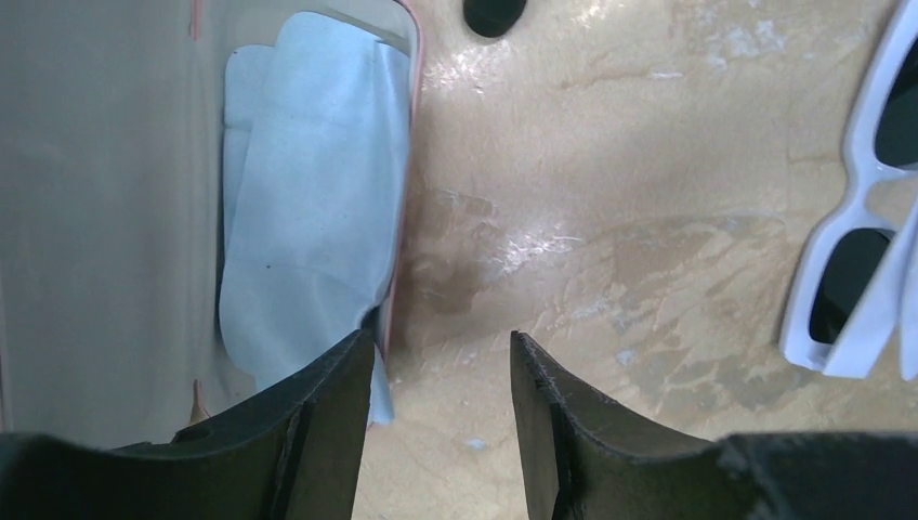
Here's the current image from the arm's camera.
Operator: In the photo, does the light blue cloth at [314, 216] appear to the left of the hand? (Y/N)
Robot: Y
Operator: From the tips of the fingers, how far forward along the approach axis is the light blue cloth at [314, 216] (m)?
Robot: 0.040m
